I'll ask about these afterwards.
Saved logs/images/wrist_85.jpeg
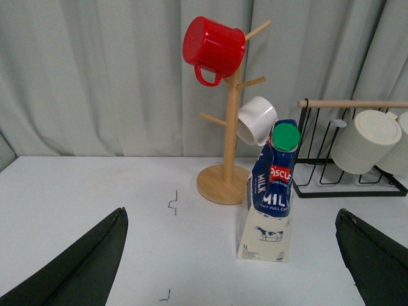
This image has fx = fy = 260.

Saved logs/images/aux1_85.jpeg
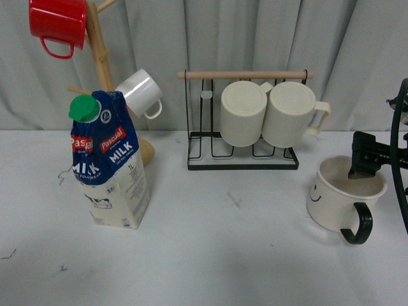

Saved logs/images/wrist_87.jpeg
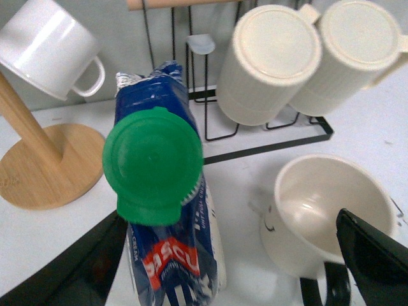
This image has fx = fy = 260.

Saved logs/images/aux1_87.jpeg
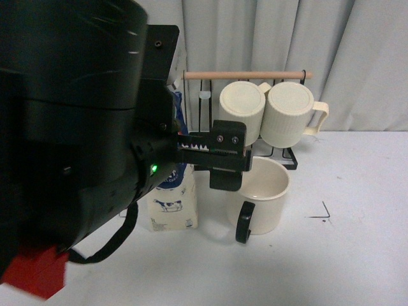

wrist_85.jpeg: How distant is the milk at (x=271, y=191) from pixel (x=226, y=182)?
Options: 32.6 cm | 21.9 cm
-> 21.9 cm
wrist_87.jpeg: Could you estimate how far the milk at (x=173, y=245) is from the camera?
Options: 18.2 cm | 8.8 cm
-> 8.8 cm
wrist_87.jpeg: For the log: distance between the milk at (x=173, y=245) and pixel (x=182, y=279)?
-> 1.6 cm
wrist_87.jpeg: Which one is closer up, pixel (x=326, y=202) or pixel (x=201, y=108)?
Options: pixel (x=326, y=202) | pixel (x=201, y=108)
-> pixel (x=326, y=202)
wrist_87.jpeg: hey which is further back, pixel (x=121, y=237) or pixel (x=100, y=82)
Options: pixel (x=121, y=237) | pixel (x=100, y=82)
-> pixel (x=100, y=82)
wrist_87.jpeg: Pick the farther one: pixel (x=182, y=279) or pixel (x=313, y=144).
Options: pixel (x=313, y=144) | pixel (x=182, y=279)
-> pixel (x=313, y=144)
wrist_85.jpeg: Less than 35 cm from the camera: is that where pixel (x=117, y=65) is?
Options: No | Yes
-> No
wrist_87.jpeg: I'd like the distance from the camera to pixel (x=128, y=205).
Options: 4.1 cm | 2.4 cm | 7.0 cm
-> 7.0 cm
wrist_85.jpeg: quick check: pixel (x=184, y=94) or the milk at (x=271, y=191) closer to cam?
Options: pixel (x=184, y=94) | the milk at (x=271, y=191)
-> the milk at (x=271, y=191)
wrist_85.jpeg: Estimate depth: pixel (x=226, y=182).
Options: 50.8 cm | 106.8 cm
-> 50.8 cm
